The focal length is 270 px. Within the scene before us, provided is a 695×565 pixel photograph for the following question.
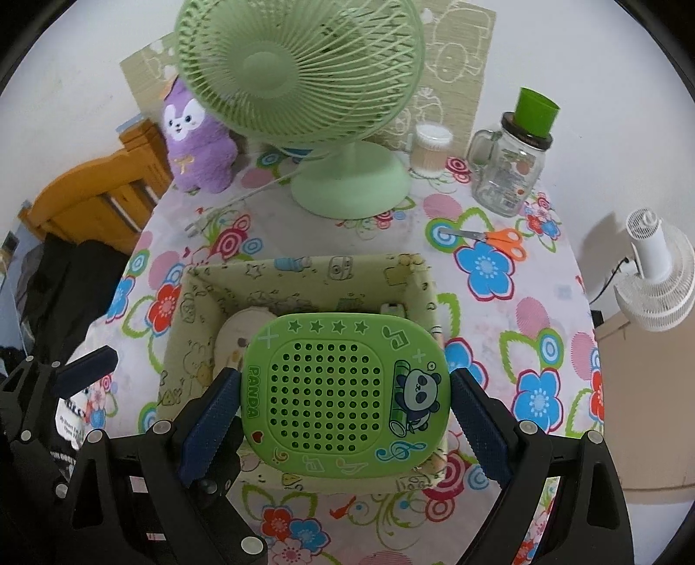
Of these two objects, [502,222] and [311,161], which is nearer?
[502,222]

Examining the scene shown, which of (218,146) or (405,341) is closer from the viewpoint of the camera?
(405,341)

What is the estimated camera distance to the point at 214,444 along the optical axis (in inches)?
3.09

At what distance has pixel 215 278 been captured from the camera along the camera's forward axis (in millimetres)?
200

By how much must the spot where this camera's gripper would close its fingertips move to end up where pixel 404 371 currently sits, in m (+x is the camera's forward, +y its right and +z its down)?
(-0.023, 0.023, -0.006)

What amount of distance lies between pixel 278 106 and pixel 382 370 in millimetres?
201

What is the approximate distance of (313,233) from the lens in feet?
1.067

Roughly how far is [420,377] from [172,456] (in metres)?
0.098

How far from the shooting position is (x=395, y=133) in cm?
37.8

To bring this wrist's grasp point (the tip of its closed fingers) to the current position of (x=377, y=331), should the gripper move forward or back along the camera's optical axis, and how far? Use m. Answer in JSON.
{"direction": "back", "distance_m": 0.018}

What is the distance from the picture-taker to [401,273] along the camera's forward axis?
19.2 cm

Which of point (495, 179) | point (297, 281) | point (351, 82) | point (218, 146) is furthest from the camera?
point (218, 146)

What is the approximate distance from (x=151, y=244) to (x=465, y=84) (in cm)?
54.7

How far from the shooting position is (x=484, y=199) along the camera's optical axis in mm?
325

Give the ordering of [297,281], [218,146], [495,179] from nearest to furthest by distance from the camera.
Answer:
[297,281], [495,179], [218,146]

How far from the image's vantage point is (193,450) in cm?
6.3

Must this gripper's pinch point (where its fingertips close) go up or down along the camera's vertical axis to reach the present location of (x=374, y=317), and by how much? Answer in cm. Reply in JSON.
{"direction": "up", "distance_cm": 2.8}

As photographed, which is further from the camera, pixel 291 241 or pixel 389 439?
pixel 291 241

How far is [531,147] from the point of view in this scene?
0.220 m

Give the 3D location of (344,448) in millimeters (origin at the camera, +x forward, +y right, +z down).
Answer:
(98, 0, 62)

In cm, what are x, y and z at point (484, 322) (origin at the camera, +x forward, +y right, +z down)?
(26.2, 15.0, 2.7)

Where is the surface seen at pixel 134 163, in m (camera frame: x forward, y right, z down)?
(0.359, -0.422, -0.268)

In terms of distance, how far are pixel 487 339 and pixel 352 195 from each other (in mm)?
239

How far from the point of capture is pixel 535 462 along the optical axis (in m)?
0.048

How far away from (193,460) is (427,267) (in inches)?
6.90

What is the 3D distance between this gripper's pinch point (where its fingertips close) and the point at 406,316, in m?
0.106

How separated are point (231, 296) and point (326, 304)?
0.282ft
